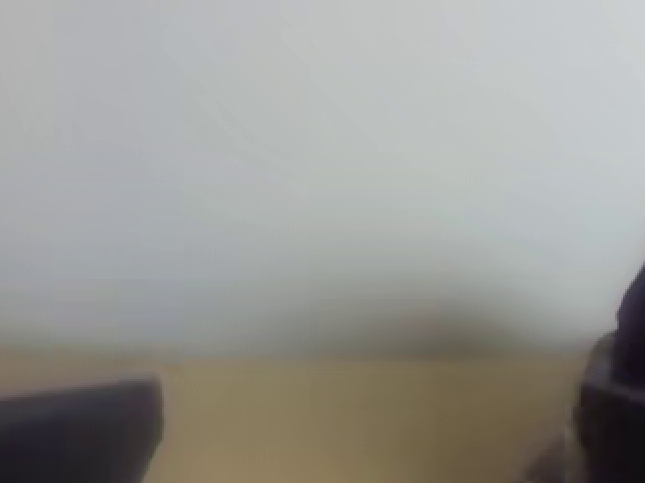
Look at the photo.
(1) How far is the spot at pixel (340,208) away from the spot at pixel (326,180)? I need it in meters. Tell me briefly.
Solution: The spot at pixel (340,208) and the spot at pixel (326,180) are 0.032 m apart.
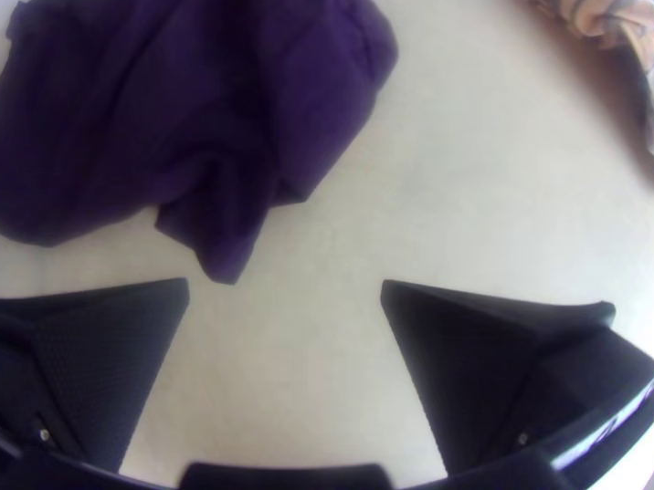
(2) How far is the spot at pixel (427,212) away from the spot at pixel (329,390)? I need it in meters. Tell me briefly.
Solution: The spot at pixel (427,212) and the spot at pixel (329,390) are 0.104 m apart.
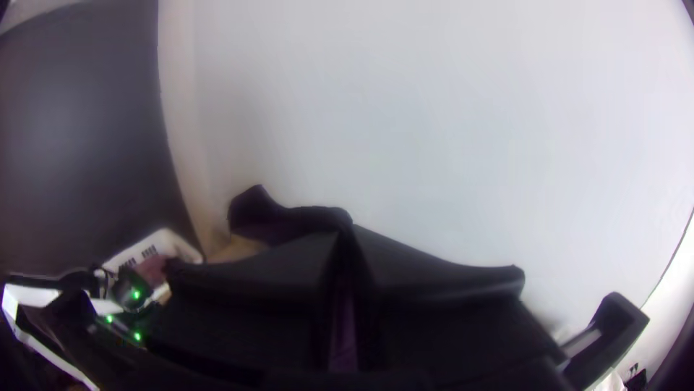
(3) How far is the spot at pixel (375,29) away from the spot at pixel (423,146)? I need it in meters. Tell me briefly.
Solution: The spot at pixel (375,29) and the spot at pixel (423,146) are 0.274 m apart.
